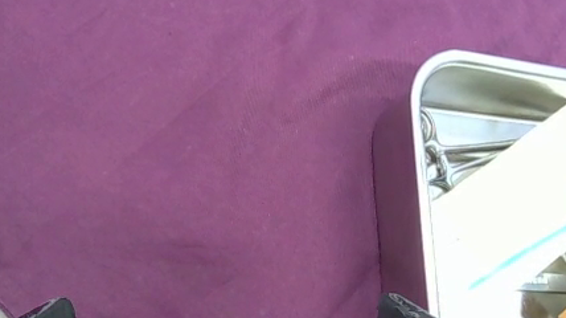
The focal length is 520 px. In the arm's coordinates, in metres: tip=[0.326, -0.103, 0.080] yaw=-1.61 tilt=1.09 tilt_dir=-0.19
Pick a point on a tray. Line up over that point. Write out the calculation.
Tray: at (418, 163)
Where the gripper would land: (188, 315)
Gap right in the picture ~ 0.083 m
Gap up in the picture ~ 0.058 m
Picture right, in the arm's axes = (cos(yaw), sin(yaw)) = (cos(-1.61), sin(-1.61)) = (-0.039, -0.999)
Picture up, in the arm's axes = (-sin(yaw), cos(yaw)) = (0.999, -0.039)
Move = gap right * picture right + gap up * picture up = 0.083 * (-0.039, -0.999) + 0.058 * (0.999, -0.039) = (0.055, -0.085) m
New position = tip + move = (0.326, -0.103) + (0.055, -0.085) = (0.381, -0.188) m
Length of the move = sqrt(0.055**2 + (-0.085)**2) = 0.101 m
Already lined up (within 0.02 m)? 0.101 >= 0.02, so no
